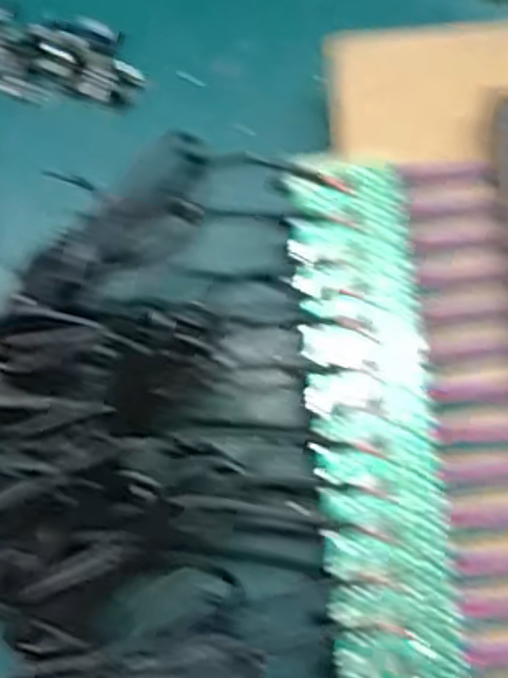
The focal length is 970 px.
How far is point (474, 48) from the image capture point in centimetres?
31.9

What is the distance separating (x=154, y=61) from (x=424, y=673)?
0.23 m

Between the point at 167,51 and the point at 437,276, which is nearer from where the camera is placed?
the point at 437,276

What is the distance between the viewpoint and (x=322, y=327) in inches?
11.73

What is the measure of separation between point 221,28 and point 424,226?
131 mm

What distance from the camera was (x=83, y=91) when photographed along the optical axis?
0.36 metres

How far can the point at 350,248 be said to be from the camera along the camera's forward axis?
11.93 inches

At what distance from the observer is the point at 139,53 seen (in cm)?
36.8

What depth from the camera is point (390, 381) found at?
29.1cm

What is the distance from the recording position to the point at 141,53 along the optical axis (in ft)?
1.21

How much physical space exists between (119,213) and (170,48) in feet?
0.26

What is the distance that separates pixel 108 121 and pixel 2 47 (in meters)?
0.05

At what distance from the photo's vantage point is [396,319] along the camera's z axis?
0.30 meters

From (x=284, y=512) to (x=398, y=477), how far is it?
0.113 ft

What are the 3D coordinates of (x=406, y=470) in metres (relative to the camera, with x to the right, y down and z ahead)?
(0.044, 0.038, 0.284)

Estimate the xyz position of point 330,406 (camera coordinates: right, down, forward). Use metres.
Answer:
(0.023, 0.020, 0.291)

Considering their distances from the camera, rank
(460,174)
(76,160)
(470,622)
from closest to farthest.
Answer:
(470,622) < (460,174) < (76,160)

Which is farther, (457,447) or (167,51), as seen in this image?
(167,51)

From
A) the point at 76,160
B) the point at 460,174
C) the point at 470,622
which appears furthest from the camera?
the point at 76,160

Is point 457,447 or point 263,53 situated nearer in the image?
point 457,447

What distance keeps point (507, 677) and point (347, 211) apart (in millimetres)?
141

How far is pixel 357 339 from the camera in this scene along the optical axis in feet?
0.97

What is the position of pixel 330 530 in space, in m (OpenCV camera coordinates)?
(0.022, 0.054, 0.281)
